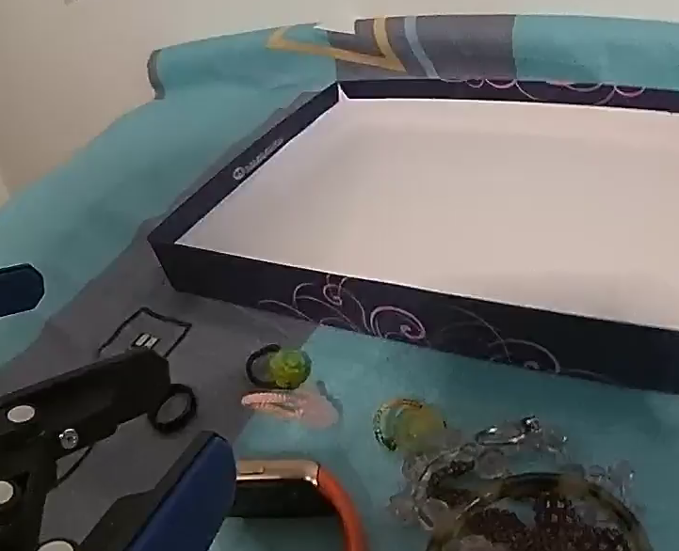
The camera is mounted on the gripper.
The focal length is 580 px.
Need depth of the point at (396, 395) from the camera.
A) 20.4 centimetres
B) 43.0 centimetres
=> A) 20.4 centimetres
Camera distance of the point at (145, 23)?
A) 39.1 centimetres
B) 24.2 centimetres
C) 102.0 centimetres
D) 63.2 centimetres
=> D) 63.2 centimetres
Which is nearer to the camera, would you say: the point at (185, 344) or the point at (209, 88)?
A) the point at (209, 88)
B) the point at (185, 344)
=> B) the point at (185, 344)
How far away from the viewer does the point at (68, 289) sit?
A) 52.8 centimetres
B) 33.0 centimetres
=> B) 33.0 centimetres
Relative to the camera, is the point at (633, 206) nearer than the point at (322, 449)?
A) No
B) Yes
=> A) No
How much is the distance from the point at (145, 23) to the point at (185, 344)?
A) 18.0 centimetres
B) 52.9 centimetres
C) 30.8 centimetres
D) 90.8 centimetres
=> B) 52.9 centimetres
